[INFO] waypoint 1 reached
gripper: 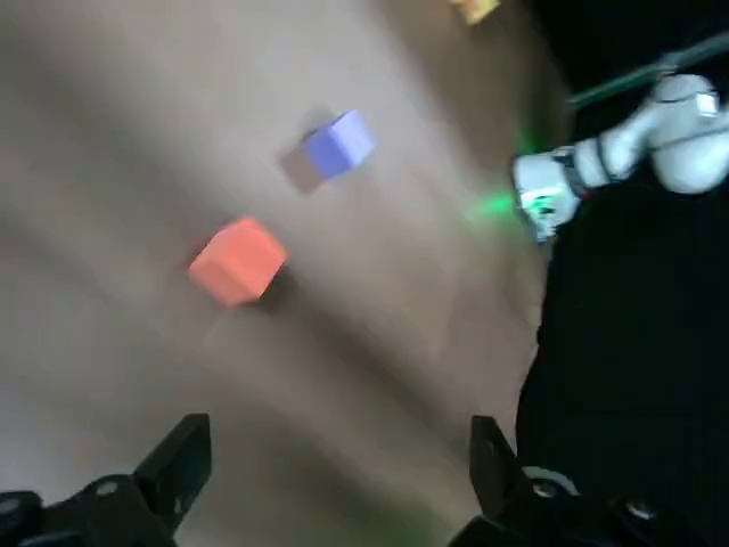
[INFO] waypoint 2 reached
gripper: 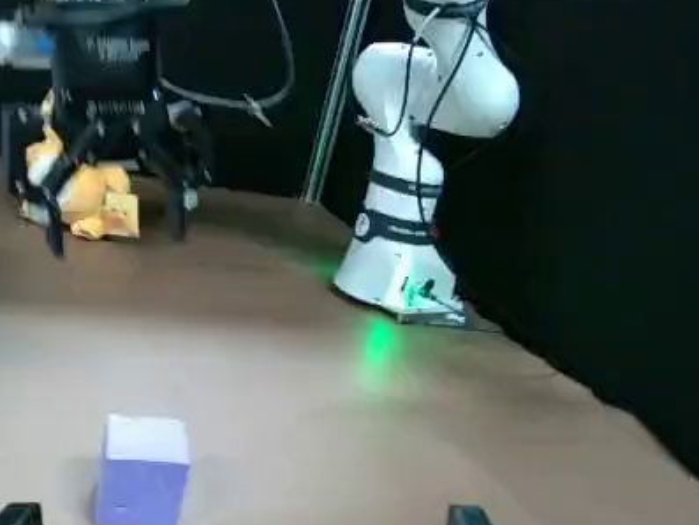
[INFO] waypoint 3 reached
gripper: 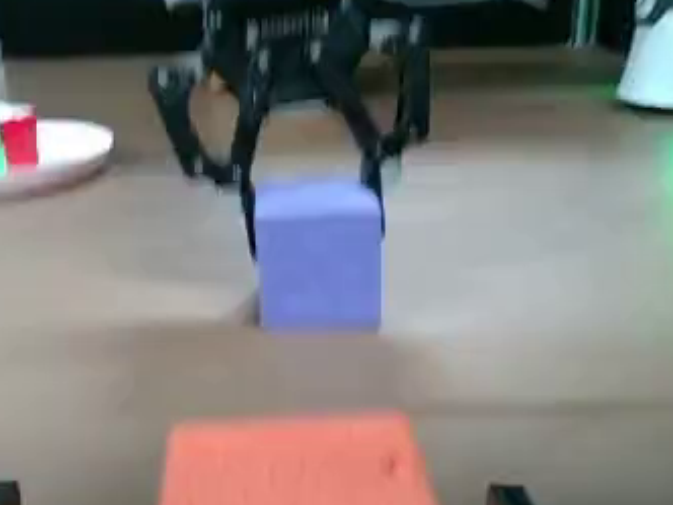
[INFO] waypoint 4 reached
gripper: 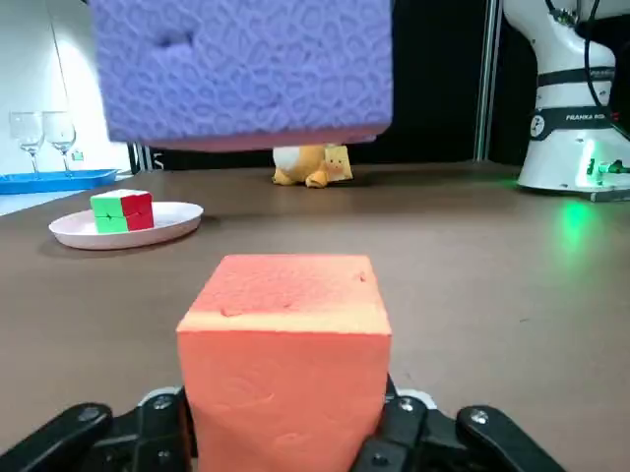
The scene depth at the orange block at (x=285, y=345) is 10.8 centimetres.
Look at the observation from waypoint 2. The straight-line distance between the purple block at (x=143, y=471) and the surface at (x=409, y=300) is 66.9 centimetres.
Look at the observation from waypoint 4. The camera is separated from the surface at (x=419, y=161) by 135.0 centimetres.
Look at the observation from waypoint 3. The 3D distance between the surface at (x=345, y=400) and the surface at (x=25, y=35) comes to 132.1 centimetres.
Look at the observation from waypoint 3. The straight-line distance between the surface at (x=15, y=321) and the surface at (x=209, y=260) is 12.3 centimetres.
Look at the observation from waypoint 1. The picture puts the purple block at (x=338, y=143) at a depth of 50.8 centimetres.
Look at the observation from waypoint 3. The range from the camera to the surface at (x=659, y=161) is 69.4 centimetres.
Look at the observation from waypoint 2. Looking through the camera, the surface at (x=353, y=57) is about 164.5 centimetres away.
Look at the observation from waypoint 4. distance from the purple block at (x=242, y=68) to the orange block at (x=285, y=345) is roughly 7.2 centimetres
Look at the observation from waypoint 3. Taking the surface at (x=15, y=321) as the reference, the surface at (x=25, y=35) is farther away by 102.2 centimetres.
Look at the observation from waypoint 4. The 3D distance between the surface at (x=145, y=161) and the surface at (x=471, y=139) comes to 112.5 centimetres.
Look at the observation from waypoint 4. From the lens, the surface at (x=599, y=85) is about 61.6 centimetres away.
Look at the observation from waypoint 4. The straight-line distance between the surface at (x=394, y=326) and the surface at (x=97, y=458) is 19.0 centimetres.
